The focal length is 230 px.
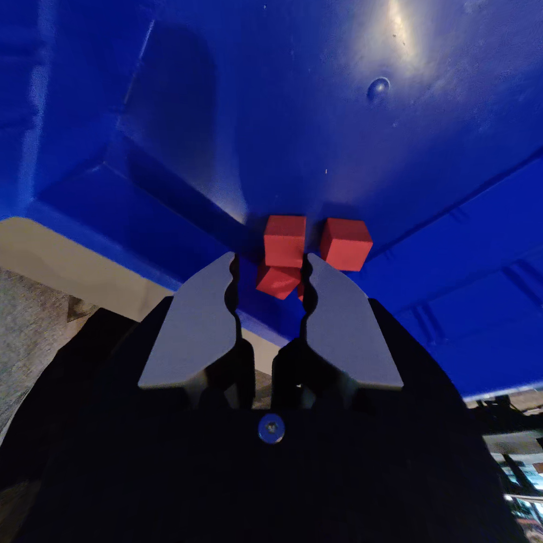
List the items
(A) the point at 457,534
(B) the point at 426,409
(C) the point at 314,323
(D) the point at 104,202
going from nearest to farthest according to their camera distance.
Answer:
(A) the point at 457,534, (B) the point at 426,409, (C) the point at 314,323, (D) the point at 104,202

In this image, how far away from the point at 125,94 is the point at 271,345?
0.835ft

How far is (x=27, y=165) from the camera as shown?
0.093m

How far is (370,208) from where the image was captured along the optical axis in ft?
0.501

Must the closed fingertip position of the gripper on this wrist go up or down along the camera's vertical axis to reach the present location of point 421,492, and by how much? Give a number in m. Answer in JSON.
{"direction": "down", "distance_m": 0.048}

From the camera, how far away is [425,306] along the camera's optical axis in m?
0.136

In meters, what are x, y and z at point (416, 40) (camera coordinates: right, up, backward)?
(0.063, 0.100, -0.099)

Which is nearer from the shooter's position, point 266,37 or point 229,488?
point 229,488

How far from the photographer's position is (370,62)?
10.4 centimetres

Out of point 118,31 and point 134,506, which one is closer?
point 134,506

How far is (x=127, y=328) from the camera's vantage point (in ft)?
1.183

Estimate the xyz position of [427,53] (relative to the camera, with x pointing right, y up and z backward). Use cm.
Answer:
(7.0, 9.7, -10.2)

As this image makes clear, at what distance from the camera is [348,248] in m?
0.144

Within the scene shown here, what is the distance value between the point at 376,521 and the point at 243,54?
159 millimetres

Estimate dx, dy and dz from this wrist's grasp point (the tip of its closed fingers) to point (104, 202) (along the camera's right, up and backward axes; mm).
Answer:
(-95, 31, 15)

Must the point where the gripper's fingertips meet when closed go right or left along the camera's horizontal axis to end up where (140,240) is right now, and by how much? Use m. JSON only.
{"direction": "left", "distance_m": 0.077}

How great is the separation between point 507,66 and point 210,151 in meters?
0.147

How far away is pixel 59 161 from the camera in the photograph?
0.348 feet

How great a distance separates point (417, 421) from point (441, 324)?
0.092 meters

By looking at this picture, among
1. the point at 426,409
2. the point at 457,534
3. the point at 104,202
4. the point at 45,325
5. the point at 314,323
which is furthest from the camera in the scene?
the point at 45,325

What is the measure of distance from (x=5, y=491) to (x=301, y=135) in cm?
41.9

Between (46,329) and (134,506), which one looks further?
(46,329)

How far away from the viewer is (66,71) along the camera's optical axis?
0.079 metres

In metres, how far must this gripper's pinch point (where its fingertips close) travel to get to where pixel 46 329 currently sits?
0.341

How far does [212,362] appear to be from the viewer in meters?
0.067

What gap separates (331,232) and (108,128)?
0.136 meters

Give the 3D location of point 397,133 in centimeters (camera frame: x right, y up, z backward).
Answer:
(6.8, 7.4, -12.3)
